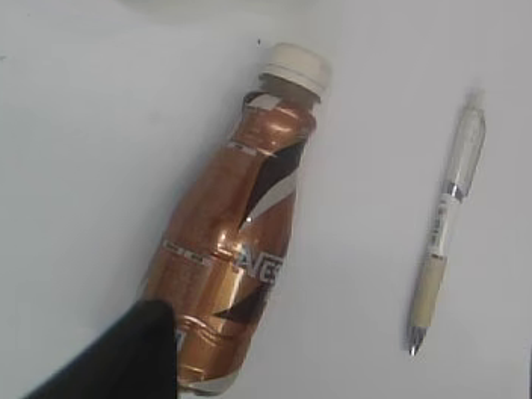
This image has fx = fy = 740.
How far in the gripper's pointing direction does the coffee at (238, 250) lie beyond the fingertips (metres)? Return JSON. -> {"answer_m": 0.190}
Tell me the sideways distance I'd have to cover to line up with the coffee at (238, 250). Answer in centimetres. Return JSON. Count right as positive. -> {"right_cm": -5.0}
